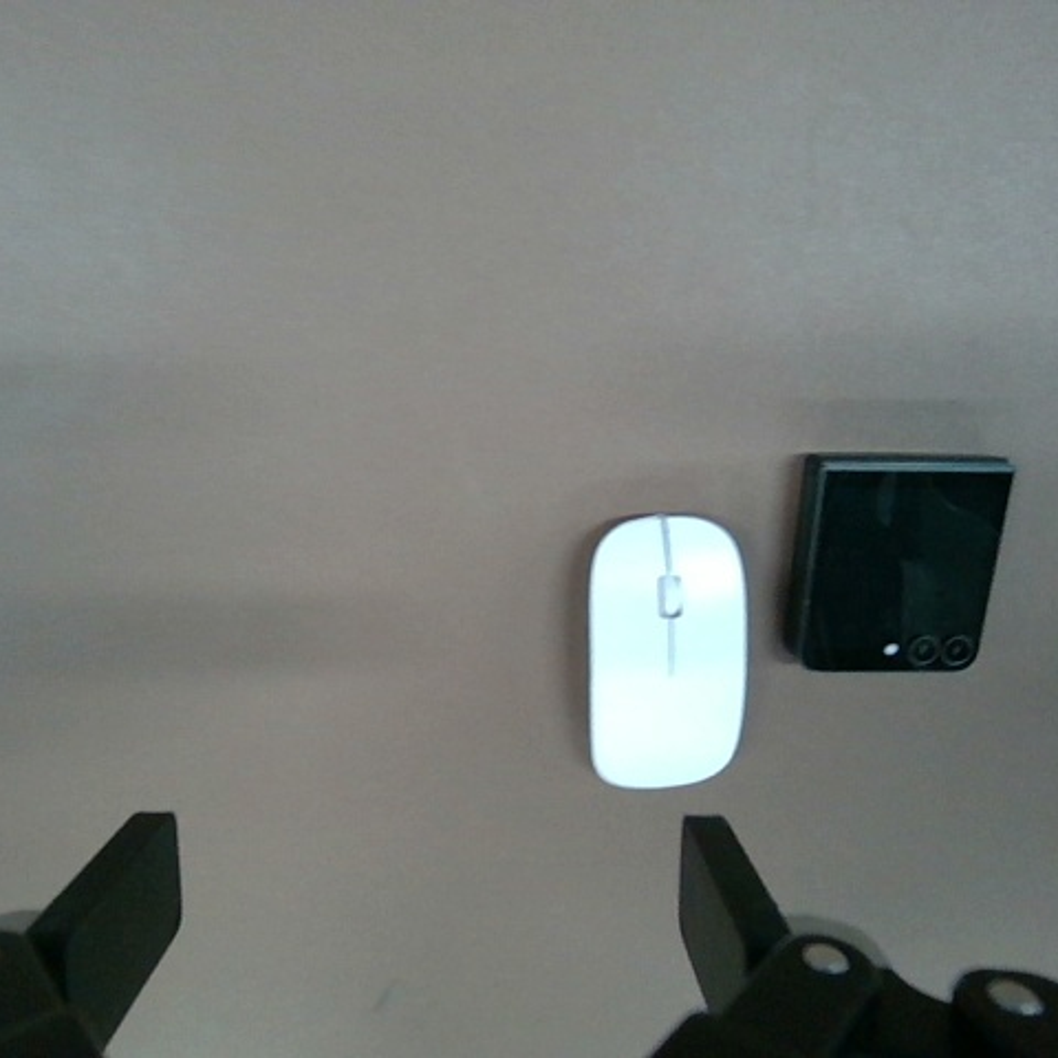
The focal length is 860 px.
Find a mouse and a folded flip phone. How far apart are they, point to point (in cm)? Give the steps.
Mouse: pixel (666, 684), depth: about 31.5 cm
Folded flip phone: pixel (902, 560), depth: about 31.7 cm
Offset across the image: about 10.0 cm
Depth offset = 31.7 - 31.5 = 0.2 cm
Total distance = sqrt(offset across the image^2 + depth offset^2) = sqrt(10.0^2 + 0.2^2) = 10.0 cm
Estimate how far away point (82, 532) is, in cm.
31.7
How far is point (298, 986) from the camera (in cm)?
37.5
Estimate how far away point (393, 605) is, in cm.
32.8
